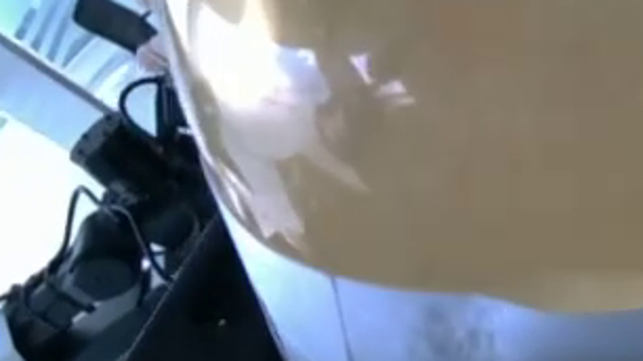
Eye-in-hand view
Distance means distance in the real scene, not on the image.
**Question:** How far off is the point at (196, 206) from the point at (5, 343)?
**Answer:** Around 19.2 cm, point to point.

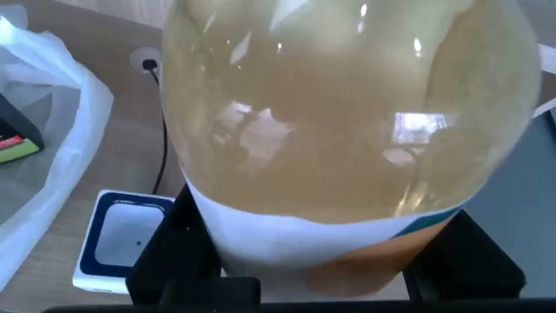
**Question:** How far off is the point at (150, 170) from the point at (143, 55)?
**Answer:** Around 22.2 cm, point to point.

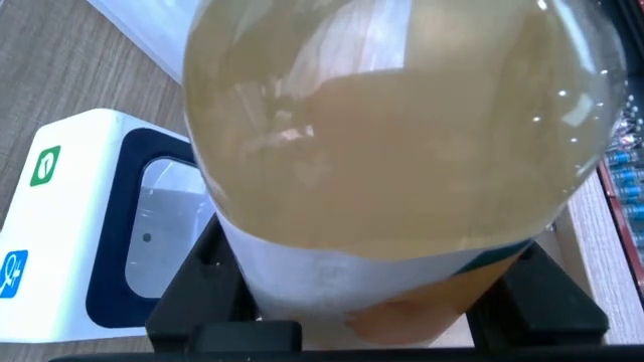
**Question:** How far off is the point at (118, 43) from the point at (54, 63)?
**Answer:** Around 4.6 cm, point to point.

